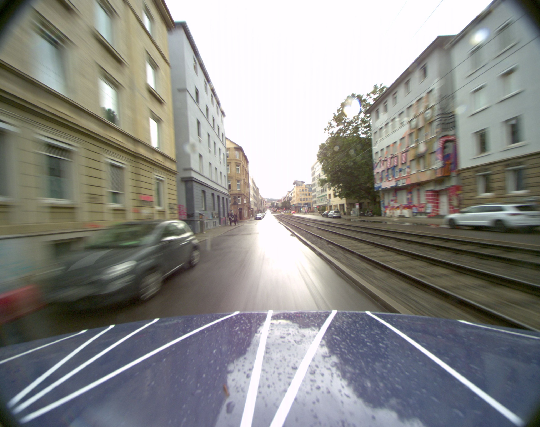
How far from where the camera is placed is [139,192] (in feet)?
30.3

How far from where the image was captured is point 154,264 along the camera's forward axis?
150 inches

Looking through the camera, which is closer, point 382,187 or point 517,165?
point 517,165

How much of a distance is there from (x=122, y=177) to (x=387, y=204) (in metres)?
33.5

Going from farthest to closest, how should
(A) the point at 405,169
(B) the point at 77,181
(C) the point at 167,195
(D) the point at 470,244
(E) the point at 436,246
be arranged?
(A) the point at 405,169 → (C) the point at 167,195 → (E) the point at 436,246 → (D) the point at 470,244 → (B) the point at 77,181

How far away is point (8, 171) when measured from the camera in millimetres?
4674

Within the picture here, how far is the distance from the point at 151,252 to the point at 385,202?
34141 millimetres

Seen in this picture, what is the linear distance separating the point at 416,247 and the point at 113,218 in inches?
486

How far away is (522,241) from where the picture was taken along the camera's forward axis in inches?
315

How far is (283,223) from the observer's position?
30.7 m

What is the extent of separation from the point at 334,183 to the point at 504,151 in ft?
88.6

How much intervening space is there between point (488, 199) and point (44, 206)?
24.7m

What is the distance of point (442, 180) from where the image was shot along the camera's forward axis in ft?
66.8

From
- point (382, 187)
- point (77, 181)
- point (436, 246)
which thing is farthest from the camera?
point (382, 187)

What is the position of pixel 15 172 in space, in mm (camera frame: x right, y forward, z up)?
(-6402, 4751, 1076)

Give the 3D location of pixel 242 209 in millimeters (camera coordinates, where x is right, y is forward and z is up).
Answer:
(-6968, 46643, 1611)

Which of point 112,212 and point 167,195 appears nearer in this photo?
point 112,212

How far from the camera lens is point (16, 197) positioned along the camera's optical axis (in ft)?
15.7

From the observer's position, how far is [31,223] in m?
5.02

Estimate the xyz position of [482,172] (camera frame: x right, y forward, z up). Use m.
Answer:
(16.20, 14.53, 3.29)

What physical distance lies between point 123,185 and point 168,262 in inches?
253

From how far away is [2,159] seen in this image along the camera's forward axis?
464 centimetres
